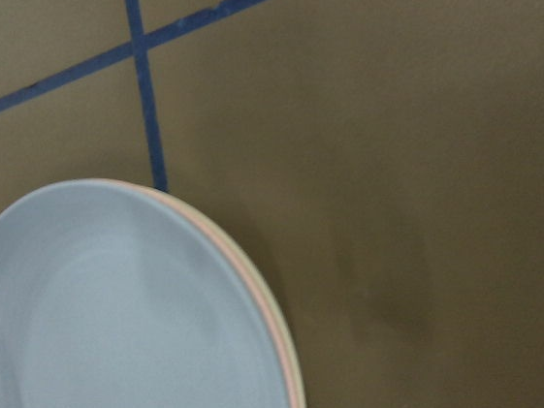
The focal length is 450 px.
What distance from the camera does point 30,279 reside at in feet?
0.910

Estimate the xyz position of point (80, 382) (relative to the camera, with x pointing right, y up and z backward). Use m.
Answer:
(-0.115, -0.107, -0.268)

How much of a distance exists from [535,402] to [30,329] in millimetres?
279

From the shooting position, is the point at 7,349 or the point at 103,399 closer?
the point at 103,399

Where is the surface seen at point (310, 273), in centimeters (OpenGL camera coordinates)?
(2.0, -3.6, -23.1)

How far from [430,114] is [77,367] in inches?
9.62

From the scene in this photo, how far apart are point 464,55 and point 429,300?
114mm

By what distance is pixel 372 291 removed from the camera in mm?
220

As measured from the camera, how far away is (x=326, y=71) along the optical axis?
0.750 feet

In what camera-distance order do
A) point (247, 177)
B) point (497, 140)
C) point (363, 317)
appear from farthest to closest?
point (247, 177)
point (363, 317)
point (497, 140)

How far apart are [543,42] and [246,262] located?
6.42 inches

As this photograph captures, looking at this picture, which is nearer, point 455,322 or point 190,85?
point 455,322

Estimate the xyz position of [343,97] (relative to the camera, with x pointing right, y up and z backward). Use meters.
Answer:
(0.036, 0.054, -0.226)

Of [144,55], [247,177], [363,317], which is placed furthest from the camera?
[144,55]

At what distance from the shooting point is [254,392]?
0.224m

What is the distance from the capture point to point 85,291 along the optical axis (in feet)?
0.871

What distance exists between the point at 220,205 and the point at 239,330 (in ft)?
0.223

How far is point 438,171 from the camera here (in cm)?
21.0

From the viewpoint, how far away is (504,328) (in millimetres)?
200

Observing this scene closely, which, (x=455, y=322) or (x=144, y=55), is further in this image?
(x=144, y=55)

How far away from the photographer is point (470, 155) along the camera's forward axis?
0.205m

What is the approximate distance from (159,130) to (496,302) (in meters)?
0.199

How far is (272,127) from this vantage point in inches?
9.43
